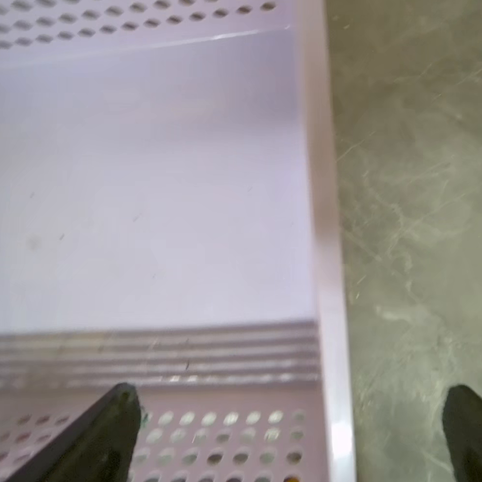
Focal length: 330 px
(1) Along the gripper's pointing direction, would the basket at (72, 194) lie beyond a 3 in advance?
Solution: Yes.
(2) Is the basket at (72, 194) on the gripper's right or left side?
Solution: Left.
